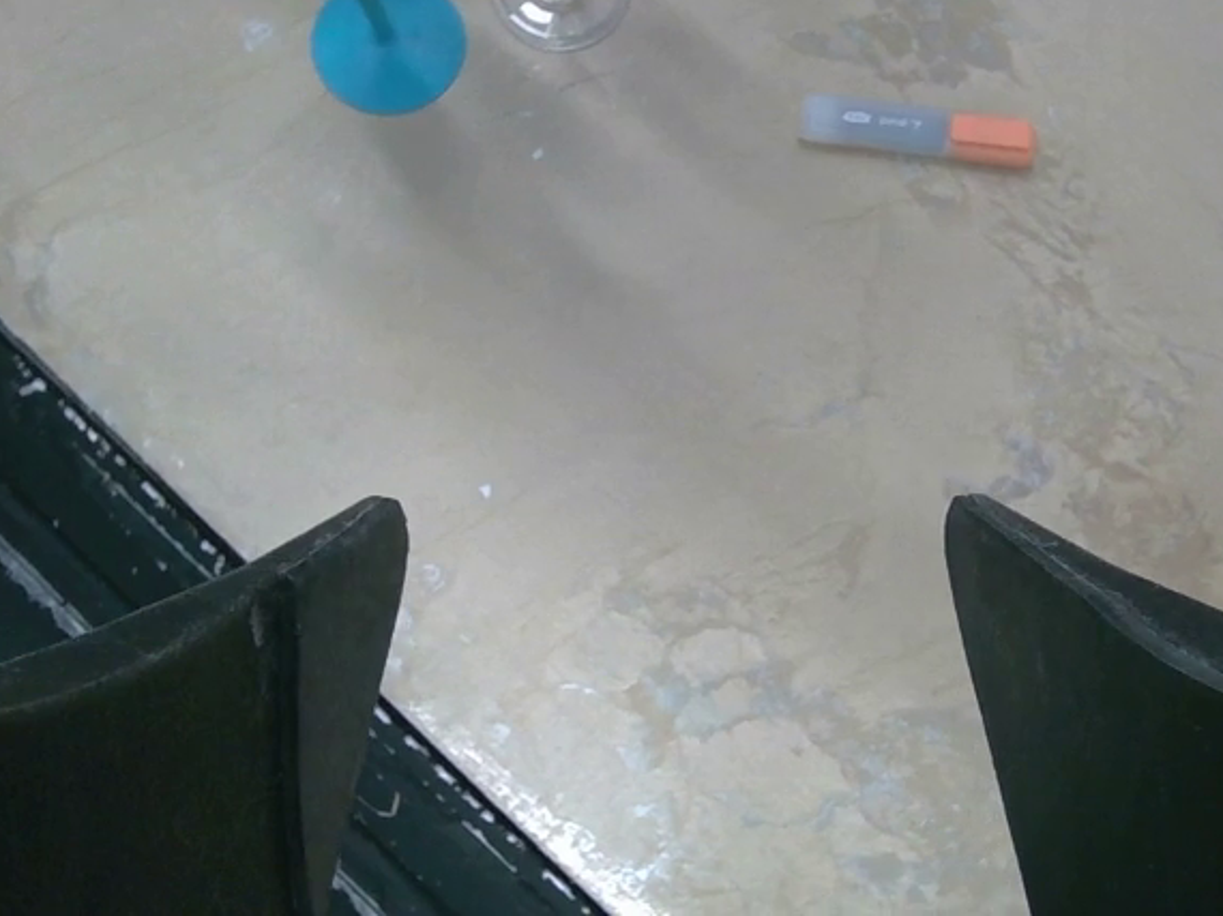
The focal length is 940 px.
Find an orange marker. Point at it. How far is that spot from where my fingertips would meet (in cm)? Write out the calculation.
Where the fingertips would meet: pixel (674, 511), depth ≈ 15.0 cm
Orange marker: pixel (840, 121), depth ≈ 45.7 cm
Ahead = object depth - fingertip depth = 45.7 - 15.0 = 30.7 cm
Right of the fingertips ≈ 7.8 cm
Down from the fingertips ≈ -16.0 cm
Total distance = √(ahead² + right² + down²) = √(30.7² + 7.8² + (-16.0)²) = 35.5 cm
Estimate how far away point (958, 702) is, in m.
0.43
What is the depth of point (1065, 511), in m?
0.45
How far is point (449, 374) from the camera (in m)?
0.44
